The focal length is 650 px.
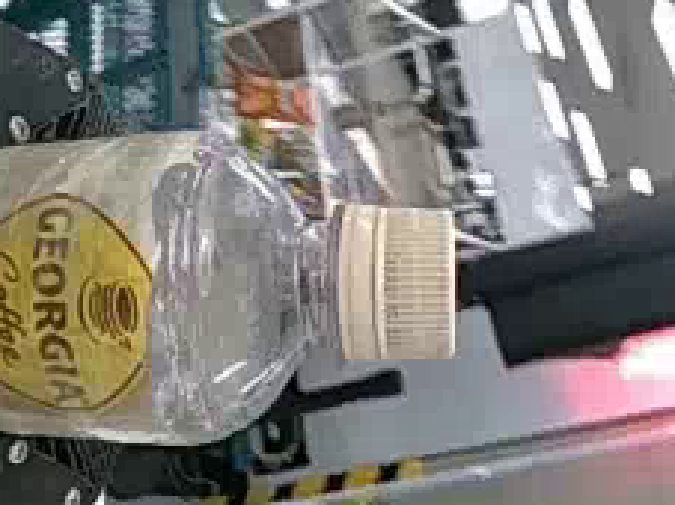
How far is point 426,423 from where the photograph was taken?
2.11m

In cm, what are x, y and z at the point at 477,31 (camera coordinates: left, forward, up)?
(-37.7, 175.3, 59.5)

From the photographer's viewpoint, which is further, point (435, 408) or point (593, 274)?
point (435, 408)

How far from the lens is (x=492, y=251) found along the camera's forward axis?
4.865ft

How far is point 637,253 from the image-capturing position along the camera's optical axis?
1361 mm

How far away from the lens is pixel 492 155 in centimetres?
158.5

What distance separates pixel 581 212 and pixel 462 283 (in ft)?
1.04

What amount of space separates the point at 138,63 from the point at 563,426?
1769 millimetres

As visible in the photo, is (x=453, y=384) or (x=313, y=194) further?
(x=453, y=384)

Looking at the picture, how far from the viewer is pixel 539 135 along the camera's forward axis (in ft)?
5.13

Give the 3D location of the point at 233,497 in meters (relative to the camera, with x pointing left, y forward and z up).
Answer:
(0.371, 2.273, -0.876)

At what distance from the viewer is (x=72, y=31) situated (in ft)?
2.24

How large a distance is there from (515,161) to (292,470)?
134.5cm

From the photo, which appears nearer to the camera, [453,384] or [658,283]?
[658,283]

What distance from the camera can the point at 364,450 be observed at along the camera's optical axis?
215.5cm

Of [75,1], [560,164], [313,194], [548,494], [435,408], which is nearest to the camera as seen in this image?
[75,1]

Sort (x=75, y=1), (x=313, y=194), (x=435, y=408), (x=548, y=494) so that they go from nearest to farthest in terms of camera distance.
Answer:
(x=75, y=1) → (x=313, y=194) → (x=548, y=494) → (x=435, y=408)

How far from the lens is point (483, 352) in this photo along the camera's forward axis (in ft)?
6.98

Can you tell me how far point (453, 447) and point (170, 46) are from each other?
5.740 ft

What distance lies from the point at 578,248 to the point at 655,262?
16.6 cm

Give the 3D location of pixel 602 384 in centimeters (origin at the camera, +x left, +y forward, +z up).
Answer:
(-83.2, 197.5, -41.6)

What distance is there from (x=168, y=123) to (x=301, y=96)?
4.384 feet

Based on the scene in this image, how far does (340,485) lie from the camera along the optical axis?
210.0cm
